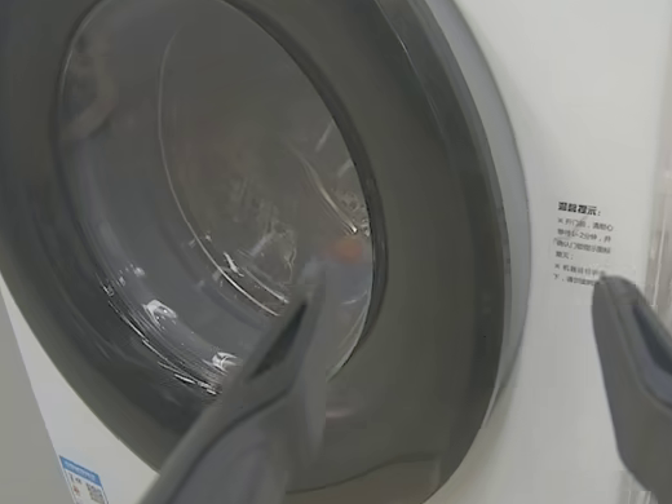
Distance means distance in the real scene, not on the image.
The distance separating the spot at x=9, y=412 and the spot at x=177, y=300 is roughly 61.5 cm.
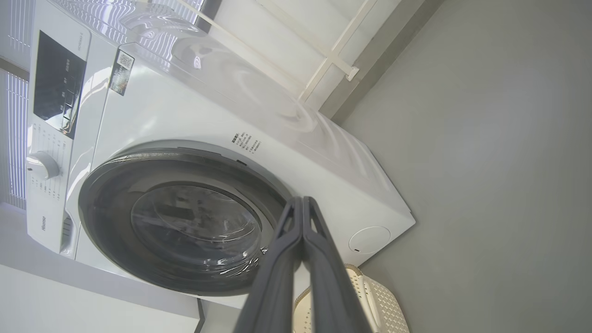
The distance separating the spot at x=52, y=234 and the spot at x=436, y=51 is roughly 126.2 cm.
